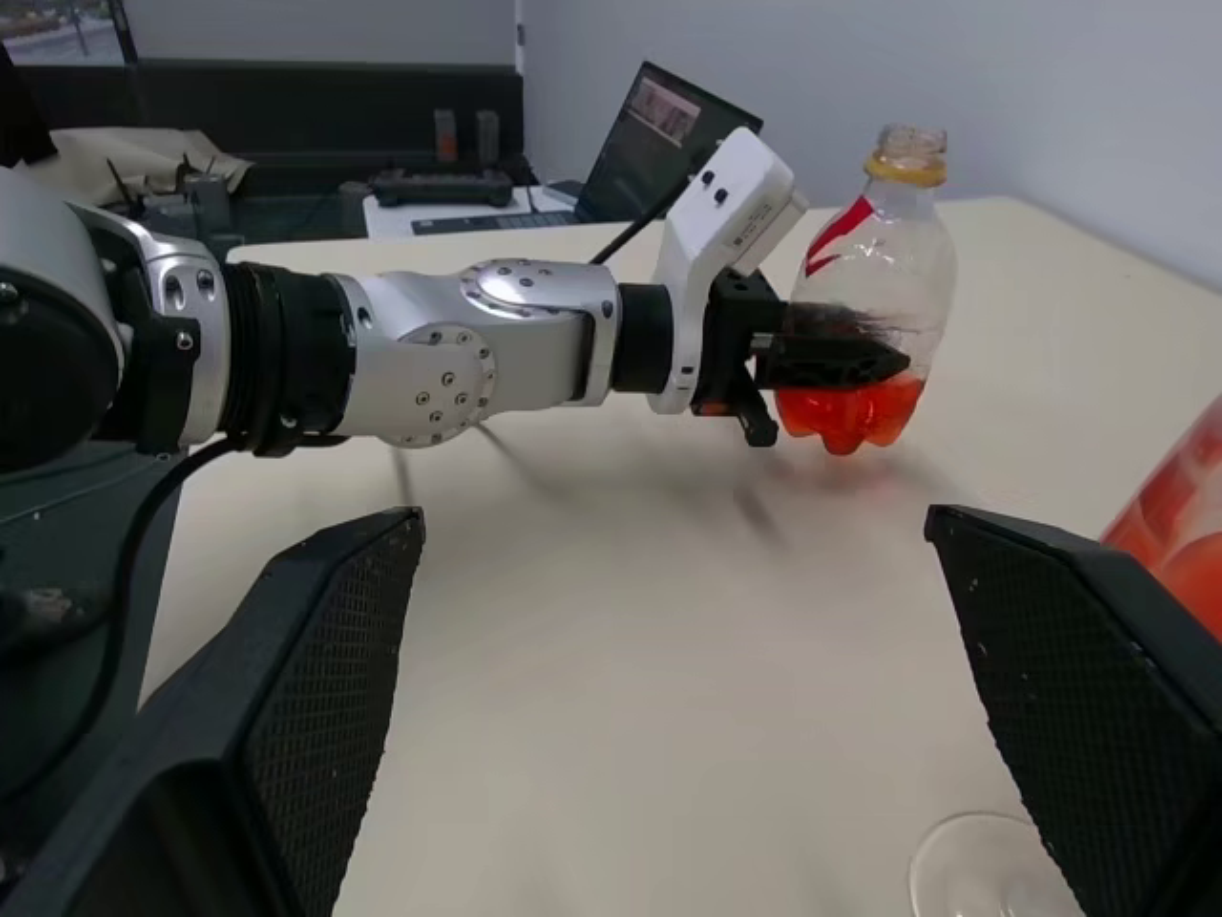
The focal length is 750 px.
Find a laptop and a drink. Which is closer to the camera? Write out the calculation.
Laptop: at (669, 128), depth ≈ 88.5 cm
Drink: at (875, 272), depth ≈ 31.3 cm
Comparison: 31.3 < 88.5
Answer: drink
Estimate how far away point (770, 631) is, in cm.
30.7
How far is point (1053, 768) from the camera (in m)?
0.076
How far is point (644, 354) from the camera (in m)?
0.313
